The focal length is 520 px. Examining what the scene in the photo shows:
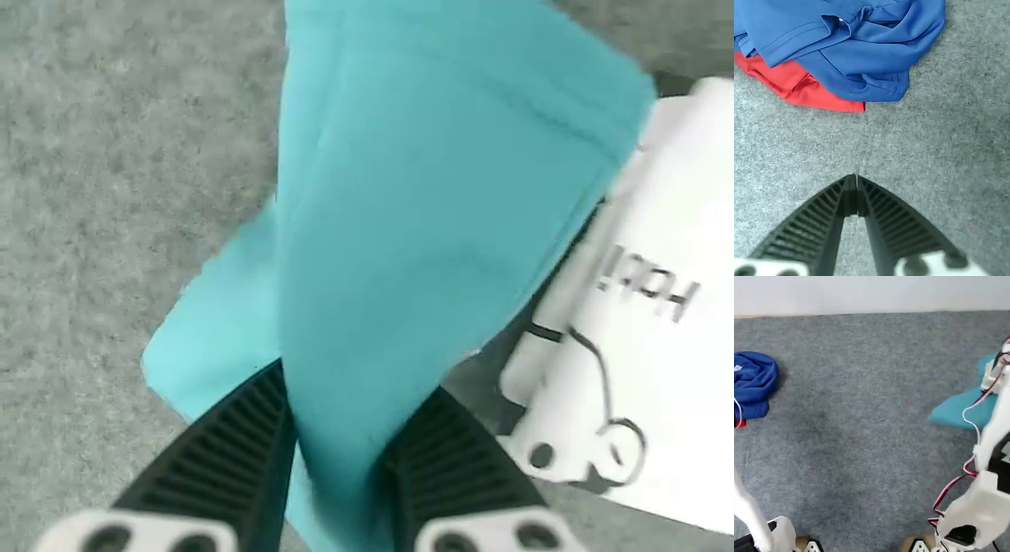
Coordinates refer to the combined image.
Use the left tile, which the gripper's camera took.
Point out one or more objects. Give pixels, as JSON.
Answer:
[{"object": "teal shirt", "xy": [436, 230]}]

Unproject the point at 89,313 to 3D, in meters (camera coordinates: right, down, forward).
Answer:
(-0.138, 0.017, 0.249)

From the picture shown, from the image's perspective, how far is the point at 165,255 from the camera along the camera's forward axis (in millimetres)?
245

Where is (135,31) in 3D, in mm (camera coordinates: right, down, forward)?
(-107, -109, 230)

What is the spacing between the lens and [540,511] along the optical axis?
0.254ft

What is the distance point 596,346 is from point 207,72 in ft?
0.667

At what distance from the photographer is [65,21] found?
0.230m

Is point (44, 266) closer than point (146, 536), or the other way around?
point (146, 536)

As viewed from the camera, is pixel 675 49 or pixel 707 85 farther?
pixel 675 49

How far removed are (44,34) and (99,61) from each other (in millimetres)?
27

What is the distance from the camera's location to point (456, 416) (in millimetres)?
105

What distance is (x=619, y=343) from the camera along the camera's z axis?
203 mm

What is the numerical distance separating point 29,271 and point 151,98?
10.2 centimetres

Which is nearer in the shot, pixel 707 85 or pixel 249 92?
pixel 707 85

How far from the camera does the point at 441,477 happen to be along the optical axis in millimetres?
89

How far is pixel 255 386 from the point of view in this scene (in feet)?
0.370

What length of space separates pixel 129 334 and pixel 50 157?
8.9cm

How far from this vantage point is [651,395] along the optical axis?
0.681 ft
